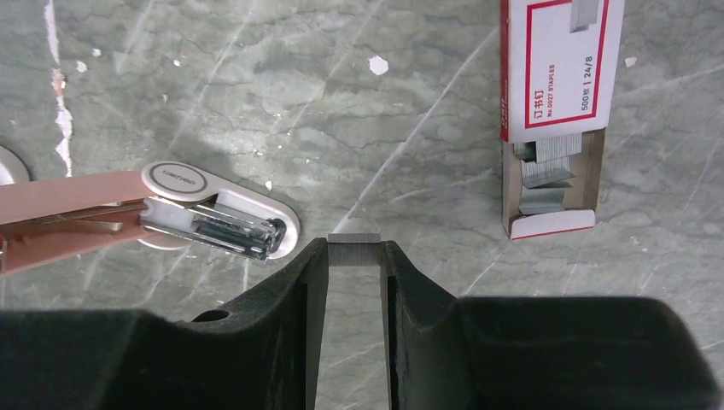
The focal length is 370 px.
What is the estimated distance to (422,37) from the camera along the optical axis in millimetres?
136

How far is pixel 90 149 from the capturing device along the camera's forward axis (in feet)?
0.502

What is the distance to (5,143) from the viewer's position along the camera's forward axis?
0.495 feet

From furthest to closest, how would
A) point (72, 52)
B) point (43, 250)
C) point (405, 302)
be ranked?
point (72, 52), point (43, 250), point (405, 302)

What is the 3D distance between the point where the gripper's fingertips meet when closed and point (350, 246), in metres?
0.005

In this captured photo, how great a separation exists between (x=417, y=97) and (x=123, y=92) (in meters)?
0.115

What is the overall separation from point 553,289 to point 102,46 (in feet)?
0.749

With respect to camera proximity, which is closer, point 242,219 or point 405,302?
point 405,302

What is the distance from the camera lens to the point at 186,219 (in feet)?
0.488

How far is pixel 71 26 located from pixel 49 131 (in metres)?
0.045

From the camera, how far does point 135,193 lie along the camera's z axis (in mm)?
131

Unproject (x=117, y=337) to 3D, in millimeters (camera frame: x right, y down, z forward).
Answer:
(-22, 12, 32)

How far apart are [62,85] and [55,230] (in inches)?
2.44

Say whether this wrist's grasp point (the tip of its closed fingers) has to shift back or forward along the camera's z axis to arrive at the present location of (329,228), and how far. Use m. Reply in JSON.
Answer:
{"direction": "forward", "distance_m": 0.024}

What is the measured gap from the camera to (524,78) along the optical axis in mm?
132

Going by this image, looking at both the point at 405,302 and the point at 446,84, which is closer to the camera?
the point at 405,302

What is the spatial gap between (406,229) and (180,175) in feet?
0.327

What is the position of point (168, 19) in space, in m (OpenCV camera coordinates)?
(-0.072, -0.066, 0.132)

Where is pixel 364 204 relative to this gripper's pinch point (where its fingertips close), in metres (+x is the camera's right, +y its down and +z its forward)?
(0.004, -0.018, 0.019)

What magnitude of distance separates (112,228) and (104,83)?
0.184 ft

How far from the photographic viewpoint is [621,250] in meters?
0.184

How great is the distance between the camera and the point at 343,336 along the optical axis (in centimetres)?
20.6

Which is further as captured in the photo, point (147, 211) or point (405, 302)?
point (147, 211)

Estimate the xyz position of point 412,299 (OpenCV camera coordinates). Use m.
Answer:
(0.010, 0.022, 0.084)

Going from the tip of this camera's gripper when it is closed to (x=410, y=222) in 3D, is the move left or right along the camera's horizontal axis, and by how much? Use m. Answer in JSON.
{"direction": "right", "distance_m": 0.025}

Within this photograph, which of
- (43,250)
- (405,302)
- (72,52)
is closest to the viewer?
(405,302)

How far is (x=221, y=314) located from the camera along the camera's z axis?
0.074 metres
